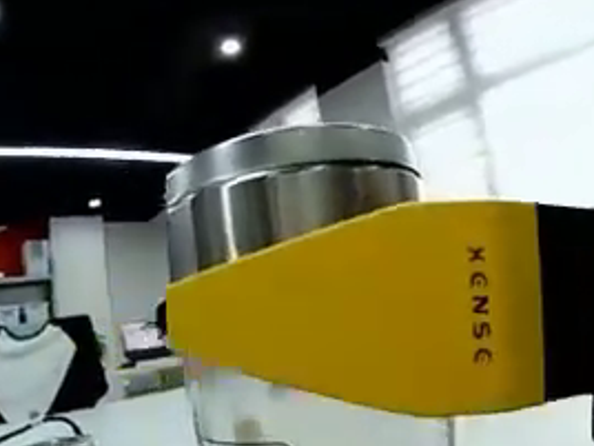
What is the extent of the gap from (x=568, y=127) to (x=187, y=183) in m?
2.464

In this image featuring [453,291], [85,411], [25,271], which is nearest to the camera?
[453,291]

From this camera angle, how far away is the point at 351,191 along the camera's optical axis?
0.074 m

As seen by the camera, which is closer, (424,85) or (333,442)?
(333,442)

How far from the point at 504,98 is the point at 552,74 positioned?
0.317 metres

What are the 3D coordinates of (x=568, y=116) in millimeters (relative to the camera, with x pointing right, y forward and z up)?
(1356, 2058, 593)

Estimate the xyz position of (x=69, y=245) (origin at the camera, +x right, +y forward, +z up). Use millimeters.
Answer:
(-2633, 4943, -173)

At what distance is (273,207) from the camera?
0.237 ft

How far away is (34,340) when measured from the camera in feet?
3.639

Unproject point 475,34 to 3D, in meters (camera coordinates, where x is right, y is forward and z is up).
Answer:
(1.014, 2.484, 1.160)

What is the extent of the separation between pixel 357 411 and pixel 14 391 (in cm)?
126.7

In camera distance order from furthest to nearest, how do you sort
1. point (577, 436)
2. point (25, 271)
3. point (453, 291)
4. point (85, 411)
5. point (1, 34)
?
1. point (25, 271)
2. point (1, 34)
3. point (85, 411)
4. point (577, 436)
5. point (453, 291)

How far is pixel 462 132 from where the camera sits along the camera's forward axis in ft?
8.334

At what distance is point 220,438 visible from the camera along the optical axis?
0.074m

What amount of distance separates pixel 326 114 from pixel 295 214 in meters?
3.427

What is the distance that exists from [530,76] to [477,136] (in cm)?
46.6

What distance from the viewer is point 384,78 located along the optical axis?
9.773 feet

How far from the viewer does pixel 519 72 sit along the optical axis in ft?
7.450

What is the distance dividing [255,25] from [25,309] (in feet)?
11.809

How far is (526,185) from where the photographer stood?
2225 mm

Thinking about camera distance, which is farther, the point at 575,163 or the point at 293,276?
the point at 575,163

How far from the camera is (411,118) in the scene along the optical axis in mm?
2819
